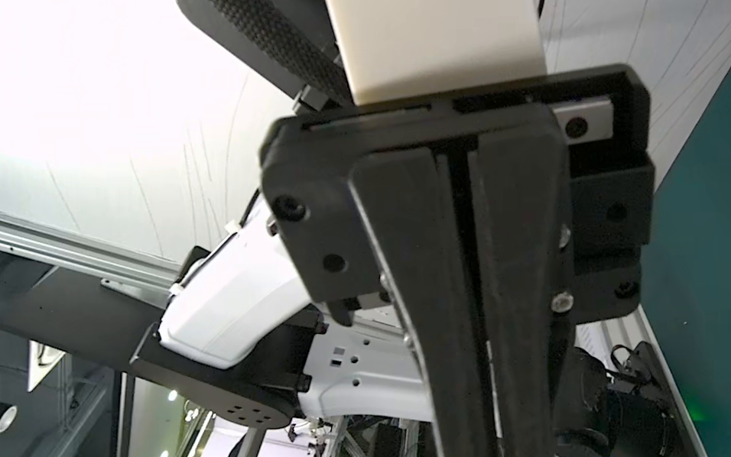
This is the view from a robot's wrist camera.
Q: Along the viewing direction, how far away is the surface at <64, 298>?
A: About 88.5 cm
Q: Along the viewing direction, how far away is the surface at <703, 126>?
A: About 51.1 cm
Q: Along the viewing direction, how far away is the surface at <641, 401>?
A: About 42.7 cm
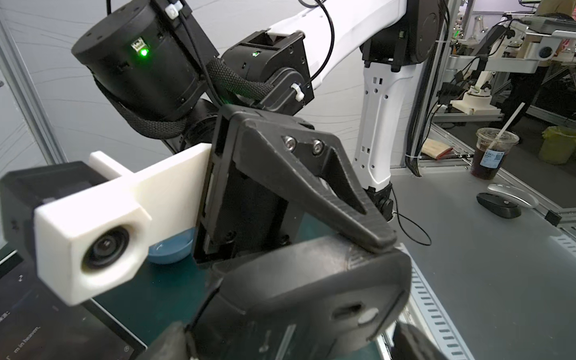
Q: Along the viewing direction, how far away is the surface at <450, 268>?
A: About 51.6 cm
Q: Along the viewing direction, how far away is the surface at <18, 11>?
A: About 63.3 cm
Q: Along the viewing direction, how far away is the surface at <156, 21>?
A: About 17.5 cm
